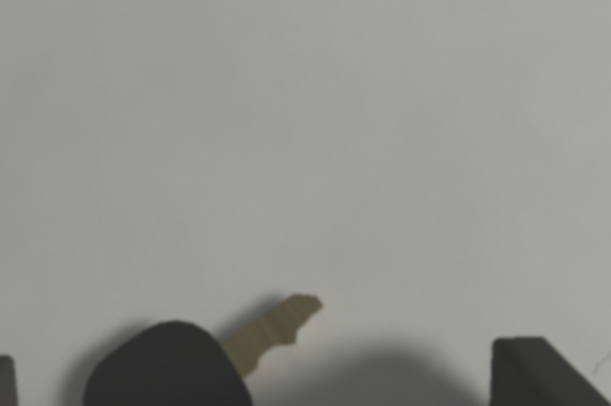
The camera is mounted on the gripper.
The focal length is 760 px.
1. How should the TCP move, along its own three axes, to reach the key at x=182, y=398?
1.2 centimeters left, 0.6 centimeters down and 0.8 centimeters forward.
